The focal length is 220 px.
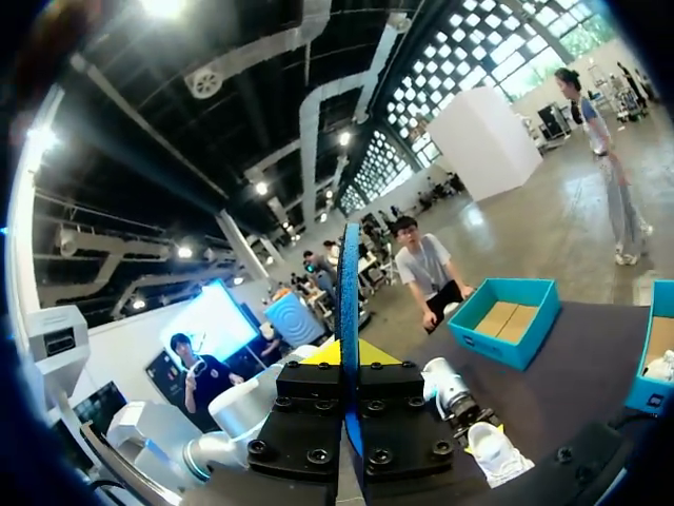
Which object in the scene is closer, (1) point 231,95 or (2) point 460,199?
(1) point 231,95

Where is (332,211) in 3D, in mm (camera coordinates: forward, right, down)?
(7296, -652, -1595)

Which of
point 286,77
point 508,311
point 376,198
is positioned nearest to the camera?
point 508,311

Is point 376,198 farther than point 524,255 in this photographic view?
Yes

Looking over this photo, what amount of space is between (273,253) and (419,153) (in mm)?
5884

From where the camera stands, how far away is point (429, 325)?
1.686 m

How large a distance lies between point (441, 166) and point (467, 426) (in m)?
7.472

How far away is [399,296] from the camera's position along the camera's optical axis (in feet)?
12.825

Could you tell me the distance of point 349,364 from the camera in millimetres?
90

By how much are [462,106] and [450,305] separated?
4878 millimetres

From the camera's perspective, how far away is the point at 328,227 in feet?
23.613

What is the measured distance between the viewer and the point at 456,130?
4.500m

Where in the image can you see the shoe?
[495,448]

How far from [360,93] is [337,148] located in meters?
2.193

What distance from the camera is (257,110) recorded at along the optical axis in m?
3.838

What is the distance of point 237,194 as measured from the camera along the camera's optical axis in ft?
18.970

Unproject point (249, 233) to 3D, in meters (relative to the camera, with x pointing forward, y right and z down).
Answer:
(6.793, -3.412, -0.849)

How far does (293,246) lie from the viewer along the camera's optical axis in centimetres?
707.5
